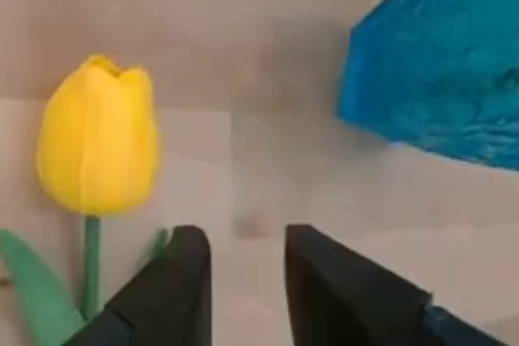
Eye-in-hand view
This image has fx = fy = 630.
(1) In a mirror-image copy of the picture, is the leaf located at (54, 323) farther right than the blue vase?
1. no
2. yes
Solution: 2.
(2) Which vertical rule-of-thirds line is the yellow bloom nearer to: left or right?
1. left
2. right
Solution: 1.
(3) Would pulling the leaf to the right bring it closer to the centre of the photo?
1. yes
2. no
Solution: 1.
(4) If the yellow bloom swapped spots with whatever lies at the centre of the frame, would the centre item head right or left?
1. left
2. right
Solution: 1.
(5) Seen through the front of a slide of this image, which side holds the blue vase, left or right?
1. right
2. left
Solution: 1.
(6) Printing this photo line by line beginning at the top, would the yellow bloom start printing later than the blue vase?
1. no
2. yes
Solution: 2.
